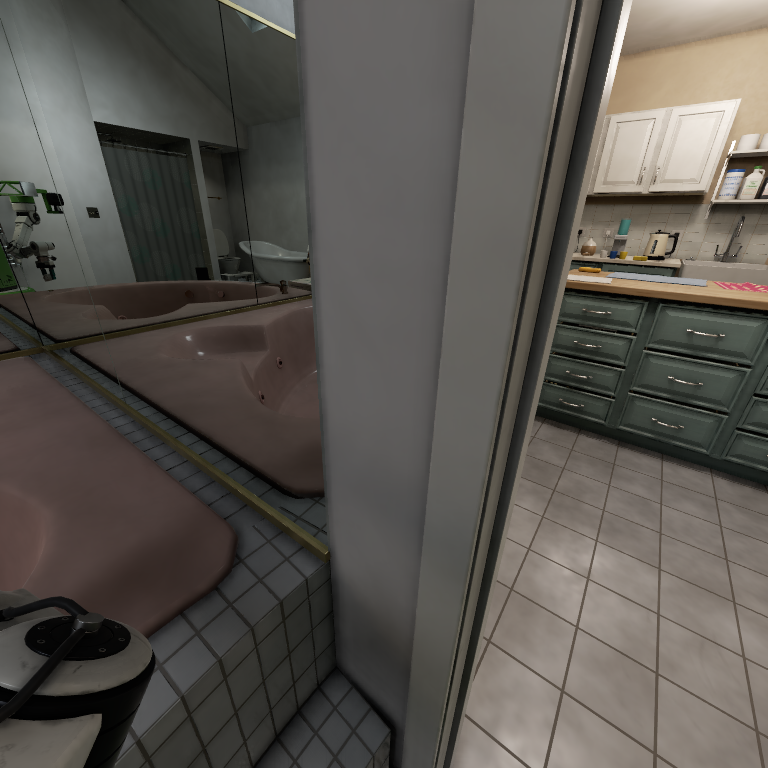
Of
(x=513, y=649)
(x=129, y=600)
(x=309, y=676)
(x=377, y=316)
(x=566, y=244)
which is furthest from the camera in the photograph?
(x=513, y=649)

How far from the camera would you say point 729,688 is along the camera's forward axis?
94.9 centimetres

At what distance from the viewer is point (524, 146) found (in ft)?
0.822

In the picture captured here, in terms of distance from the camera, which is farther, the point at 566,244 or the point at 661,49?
the point at 661,49

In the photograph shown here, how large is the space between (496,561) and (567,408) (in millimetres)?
1825

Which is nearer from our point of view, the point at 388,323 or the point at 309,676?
the point at 388,323

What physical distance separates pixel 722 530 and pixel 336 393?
1.839 m

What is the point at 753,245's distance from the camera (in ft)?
9.624

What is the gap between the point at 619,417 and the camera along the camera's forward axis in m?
1.904

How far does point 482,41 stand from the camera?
0.245 m

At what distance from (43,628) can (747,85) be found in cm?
457.0

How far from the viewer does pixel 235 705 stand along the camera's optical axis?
561 mm

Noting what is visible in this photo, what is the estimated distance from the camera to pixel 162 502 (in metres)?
0.746

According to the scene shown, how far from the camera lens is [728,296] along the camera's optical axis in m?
1.511

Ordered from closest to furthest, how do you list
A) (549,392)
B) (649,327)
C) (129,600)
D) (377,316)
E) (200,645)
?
1. (377,316)
2. (200,645)
3. (129,600)
4. (649,327)
5. (549,392)

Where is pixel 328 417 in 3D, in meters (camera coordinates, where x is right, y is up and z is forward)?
(-0.082, -0.049, 0.516)

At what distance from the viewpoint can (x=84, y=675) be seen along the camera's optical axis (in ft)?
0.644

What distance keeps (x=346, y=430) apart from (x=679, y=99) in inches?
166.69

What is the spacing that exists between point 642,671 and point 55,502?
5.036 feet

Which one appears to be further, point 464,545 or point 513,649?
point 513,649

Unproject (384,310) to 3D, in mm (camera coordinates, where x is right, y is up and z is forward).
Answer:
(1, 82, 392)

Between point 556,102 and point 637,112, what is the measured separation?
3.869 m

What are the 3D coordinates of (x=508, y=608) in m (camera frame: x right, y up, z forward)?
(0.401, -0.723, 1.133)
